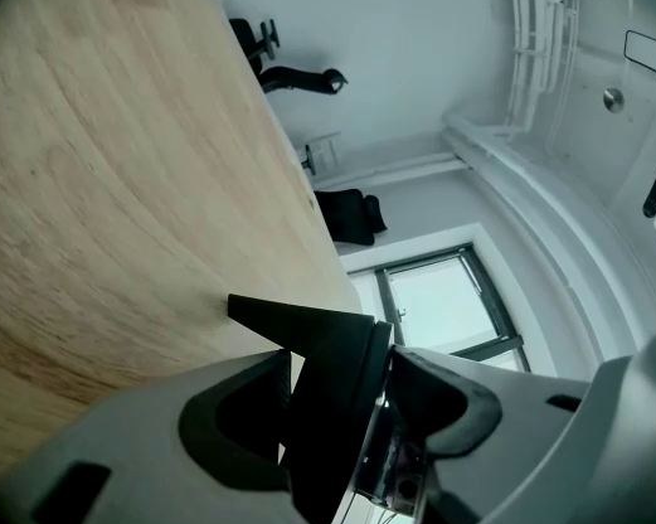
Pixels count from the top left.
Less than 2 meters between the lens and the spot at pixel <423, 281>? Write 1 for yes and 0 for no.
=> 1
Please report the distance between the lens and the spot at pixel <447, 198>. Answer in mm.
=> around 1567 millimeters
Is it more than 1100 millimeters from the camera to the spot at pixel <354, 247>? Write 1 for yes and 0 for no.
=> 1
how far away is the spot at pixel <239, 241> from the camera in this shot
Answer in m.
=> around 0.155 meters
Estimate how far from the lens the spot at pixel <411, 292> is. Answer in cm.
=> around 155.2 centimeters
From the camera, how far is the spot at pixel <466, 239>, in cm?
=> around 149.2 centimeters
